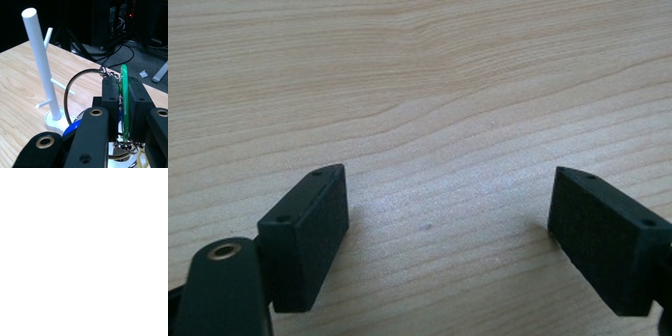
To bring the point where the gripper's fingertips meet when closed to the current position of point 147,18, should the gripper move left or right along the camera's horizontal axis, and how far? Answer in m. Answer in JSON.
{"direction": "right", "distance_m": 0.639}

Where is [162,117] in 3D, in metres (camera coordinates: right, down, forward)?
(0.036, 0.015, 0.065)

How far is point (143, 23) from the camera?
159.0 centimetres

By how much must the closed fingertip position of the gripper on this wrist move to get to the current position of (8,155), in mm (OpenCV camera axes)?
(-182, 144, 235)

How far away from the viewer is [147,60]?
1.58 m

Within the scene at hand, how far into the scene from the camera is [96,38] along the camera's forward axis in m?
1.71

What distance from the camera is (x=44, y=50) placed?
0.27 metres

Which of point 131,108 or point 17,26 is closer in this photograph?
point 131,108

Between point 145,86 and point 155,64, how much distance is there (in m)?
1.24

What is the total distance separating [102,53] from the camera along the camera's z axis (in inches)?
67.88

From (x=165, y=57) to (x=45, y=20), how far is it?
4.235 feet

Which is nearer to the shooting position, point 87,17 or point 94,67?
point 94,67

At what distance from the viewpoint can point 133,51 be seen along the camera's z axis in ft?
5.67

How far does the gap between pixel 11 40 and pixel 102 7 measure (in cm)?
84.8

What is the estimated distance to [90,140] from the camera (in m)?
0.06

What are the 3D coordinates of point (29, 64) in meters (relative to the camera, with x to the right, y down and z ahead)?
(-0.193, -0.072, 0.586)

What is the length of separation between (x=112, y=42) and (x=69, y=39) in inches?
18.76

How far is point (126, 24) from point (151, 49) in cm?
43.6

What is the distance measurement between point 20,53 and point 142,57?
136.2cm

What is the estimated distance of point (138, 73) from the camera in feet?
4.74

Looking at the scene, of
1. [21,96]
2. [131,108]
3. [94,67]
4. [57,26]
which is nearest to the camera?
[131,108]

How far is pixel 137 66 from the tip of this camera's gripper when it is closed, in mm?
1521

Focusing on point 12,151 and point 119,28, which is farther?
point 119,28

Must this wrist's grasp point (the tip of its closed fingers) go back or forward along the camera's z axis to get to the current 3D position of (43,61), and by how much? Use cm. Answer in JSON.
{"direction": "forward", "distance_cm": 16.3}

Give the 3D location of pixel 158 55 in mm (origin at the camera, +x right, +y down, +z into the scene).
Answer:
(854, -327, 1640)

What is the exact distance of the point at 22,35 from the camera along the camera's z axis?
1.21m

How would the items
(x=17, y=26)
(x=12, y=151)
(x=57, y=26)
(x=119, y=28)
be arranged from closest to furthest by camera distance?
(x=12, y=151)
(x=17, y=26)
(x=57, y=26)
(x=119, y=28)
